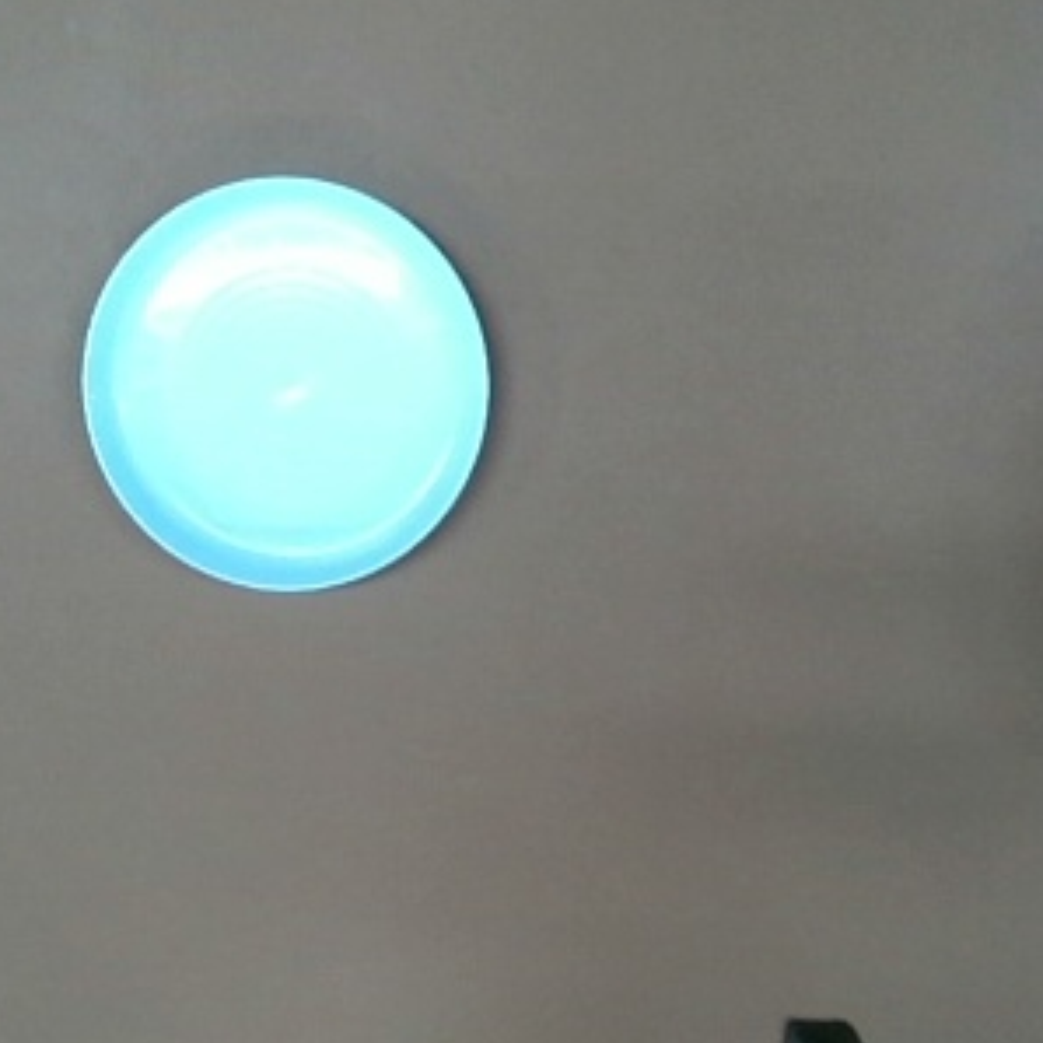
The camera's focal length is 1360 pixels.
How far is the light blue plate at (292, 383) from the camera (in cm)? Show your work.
True size ~ 18.4 cm
Edge pixels: (264, 181), (309, 588)
Size in pixels = sqrt((309 - 264)**2 + (588 - 181)**2) = 409 px
Depth = focal length * true size / size in pixels = 1360 * 18.4 / 409 = 61.2 cm
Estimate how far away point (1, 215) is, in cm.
62.5
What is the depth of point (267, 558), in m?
0.632
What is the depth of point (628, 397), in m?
0.621
